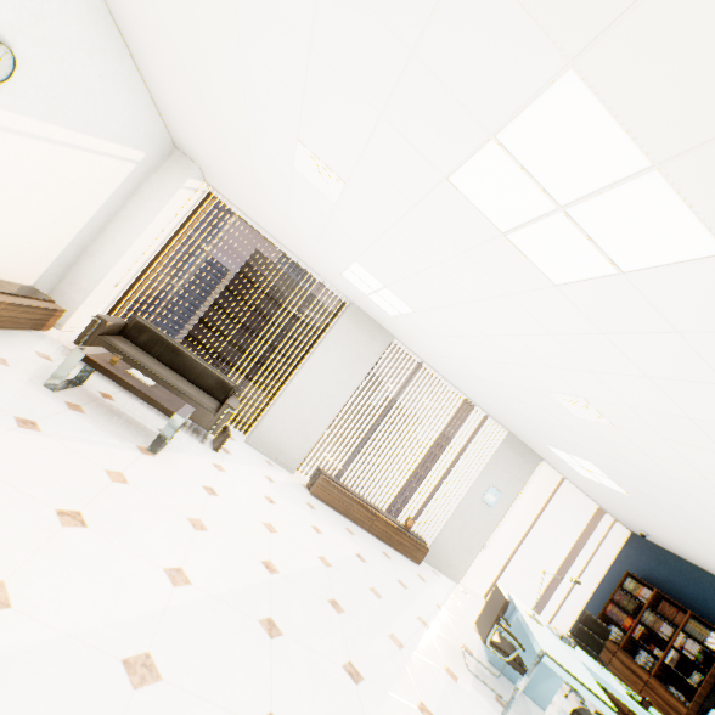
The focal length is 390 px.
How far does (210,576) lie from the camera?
2791mm

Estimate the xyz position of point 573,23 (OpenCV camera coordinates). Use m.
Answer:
(0.70, -1.07, 1.26)

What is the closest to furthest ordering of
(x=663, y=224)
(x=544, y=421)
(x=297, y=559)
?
(x=663, y=224)
(x=297, y=559)
(x=544, y=421)

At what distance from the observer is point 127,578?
2.28 meters

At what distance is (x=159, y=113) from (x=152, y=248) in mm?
2079

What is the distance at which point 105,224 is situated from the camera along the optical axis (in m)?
5.44

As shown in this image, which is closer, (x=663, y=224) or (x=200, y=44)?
(x=663, y=224)

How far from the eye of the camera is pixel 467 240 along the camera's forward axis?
275cm

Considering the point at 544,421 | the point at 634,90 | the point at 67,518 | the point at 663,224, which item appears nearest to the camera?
the point at 634,90

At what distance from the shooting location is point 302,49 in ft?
7.19

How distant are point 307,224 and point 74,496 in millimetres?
3574

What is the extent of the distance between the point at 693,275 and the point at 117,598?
131 inches

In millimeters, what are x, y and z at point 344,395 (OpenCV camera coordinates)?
(-220, 681, 6861)

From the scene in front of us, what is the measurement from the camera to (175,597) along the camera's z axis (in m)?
2.39

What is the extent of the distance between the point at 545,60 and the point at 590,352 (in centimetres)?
217

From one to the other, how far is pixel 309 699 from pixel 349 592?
1.74 m

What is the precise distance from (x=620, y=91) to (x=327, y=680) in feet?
11.6

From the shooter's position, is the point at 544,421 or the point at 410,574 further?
the point at 410,574

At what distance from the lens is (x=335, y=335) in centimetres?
678

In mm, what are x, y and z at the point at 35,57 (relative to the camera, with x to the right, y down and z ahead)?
(-2470, -2302, 3071)

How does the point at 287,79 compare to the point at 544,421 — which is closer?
the point at 287,79

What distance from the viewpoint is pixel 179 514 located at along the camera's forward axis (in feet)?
10.6

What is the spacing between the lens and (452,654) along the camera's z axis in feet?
14.3
